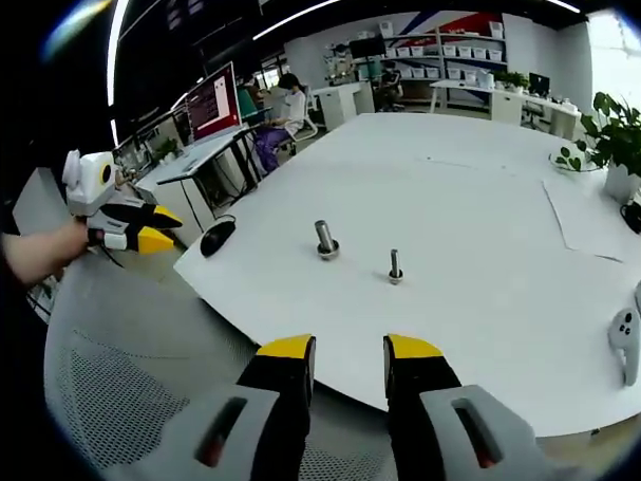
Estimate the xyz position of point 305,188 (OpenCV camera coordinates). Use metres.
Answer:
(-0.040, -0.138, 0.583)

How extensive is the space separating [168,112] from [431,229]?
602.0 cm

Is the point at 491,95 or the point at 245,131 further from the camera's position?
the point at 491,95

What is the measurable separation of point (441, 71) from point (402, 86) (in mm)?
1049

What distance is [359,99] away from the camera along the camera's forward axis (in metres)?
3.601

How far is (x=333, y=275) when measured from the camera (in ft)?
1.134

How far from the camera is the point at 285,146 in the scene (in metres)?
2.464

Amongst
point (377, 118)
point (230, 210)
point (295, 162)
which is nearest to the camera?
point (230, 210)

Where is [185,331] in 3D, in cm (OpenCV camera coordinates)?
(-26.9, 17.6, 35.3)

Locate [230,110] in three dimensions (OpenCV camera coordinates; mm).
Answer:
(-313, -434, 619)

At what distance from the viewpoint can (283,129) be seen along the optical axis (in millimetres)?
2247

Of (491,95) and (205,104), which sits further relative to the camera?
(491,95)

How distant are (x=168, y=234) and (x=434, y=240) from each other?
10.347 feet

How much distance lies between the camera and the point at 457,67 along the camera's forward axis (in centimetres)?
300.7

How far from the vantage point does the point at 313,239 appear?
0.422 metres

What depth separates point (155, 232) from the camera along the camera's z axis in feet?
0.724

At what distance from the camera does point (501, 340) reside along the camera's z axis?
0.185m

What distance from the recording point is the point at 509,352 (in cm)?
16.9

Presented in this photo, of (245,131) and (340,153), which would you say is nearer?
(245,131)

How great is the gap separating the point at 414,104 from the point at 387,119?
4.421 metres

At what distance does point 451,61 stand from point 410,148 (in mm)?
4965

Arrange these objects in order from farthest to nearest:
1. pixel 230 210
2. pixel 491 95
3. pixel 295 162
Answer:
pixel 491 95, pixel 295 162, pixel 230 210

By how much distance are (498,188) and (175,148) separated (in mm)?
3371
